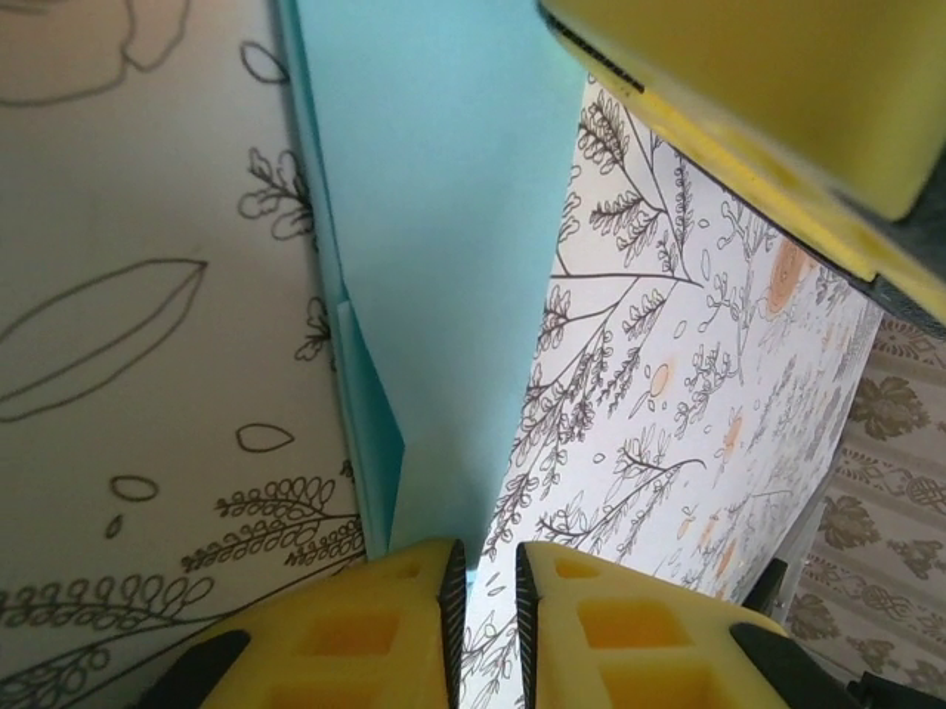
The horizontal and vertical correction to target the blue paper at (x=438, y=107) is 0.2 inches left and 2.7 inches up.
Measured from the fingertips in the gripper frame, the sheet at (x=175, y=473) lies 1.2 inches left, 1.4 inches up and 0.9 inches back.
